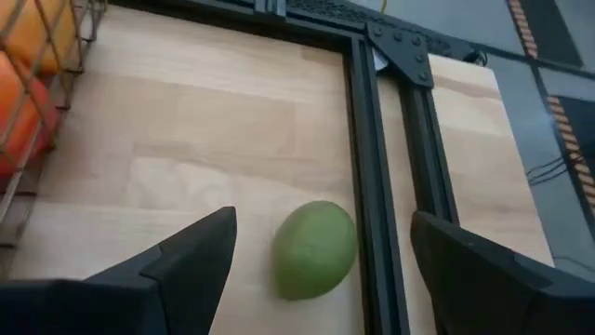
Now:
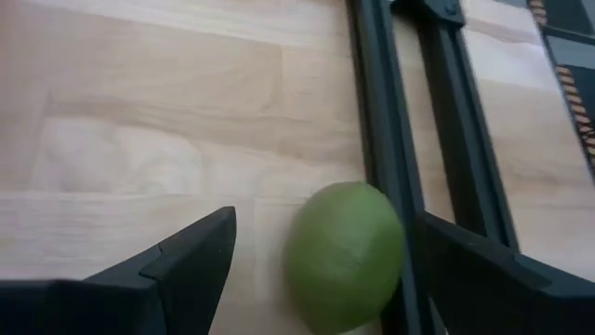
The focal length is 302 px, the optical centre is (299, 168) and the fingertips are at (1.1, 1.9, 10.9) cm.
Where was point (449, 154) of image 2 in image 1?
[418, 187]
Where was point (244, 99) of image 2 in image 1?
[266, 143]
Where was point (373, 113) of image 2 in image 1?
[361, 157]
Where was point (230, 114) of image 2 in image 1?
[256, 155]
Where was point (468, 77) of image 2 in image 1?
[434, 128]
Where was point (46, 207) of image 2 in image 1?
[135, 219]
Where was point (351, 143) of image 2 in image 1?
[345, 178]
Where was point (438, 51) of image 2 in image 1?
[412, 108]
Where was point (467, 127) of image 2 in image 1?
[431, 167]
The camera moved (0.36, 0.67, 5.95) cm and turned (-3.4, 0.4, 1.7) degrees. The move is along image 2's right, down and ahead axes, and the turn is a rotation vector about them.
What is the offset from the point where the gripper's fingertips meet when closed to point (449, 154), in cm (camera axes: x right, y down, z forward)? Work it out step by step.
Same point in image 1: (418, 187)
Lens distortion: small
Without the rotation = (418, 187) rotated by (3.4, -0.4, -1.7) degrees = (416, 166)
Shift in x = 416 - 449 = -33 px
Pixels from centre = 416 - 299 = 117 px
Depth = (focal length · move right - pixels from centre · move ahead) / shift = (302 · 0.36 - 117 · 5.95) / (-33) = (108.72 - 696.15) / (-33) = -587.43 / (-33) = 17.8 cm
Right of the camera = (x - centre x) · depth / focal length = (449 - 299) · 17.8 / 302 = 8.8 cm
Down from the camera = (y - centre y) · depth / focal length = (154 - 168) · 17.8 / 302 = -0.8 cm
Offset = (right, down, depth) - fingertips = (8.8, -0.8, 17.8) - (1.1, 1.9, 10.9) = (7.7, -2.7, 6.9) cm
Between the fingers? no
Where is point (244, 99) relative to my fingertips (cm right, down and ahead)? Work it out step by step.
Same point in image 1: (266, 143)
Lens distortion: small
Without the rotation = (266, 143) rotated by (3.4, -0.4, -1.7) degrees = (263, 126)
Shift in y = 126 - 99 = 27 px
Pixels from centre = 126 - 168 = -42 px
Depth = (focal length · move down - pixels from centre · move ahead) / shift = (302 · 0.67 - (-42) · 5.95) / 27 = (202.34 - (-249.9)) / 27 = 452.24 / 27 = 16.7 cm
Right of the camera = (x - centre x) · depth / focal length = (244 - 299) · 16.7 / 302 = -3.0 cm
Down from the camera = (y - centre y) · depth / focal length = (99 - 168) · 16.7 / 302 = -3.8 cm
Offset = (right, down, depth) - fingertips = (-3.0, -3.8, 16.7) - (1.1, 1.9, 10.9) = (-4.1, -5.7, 5.8) cm
Between the fingers? no
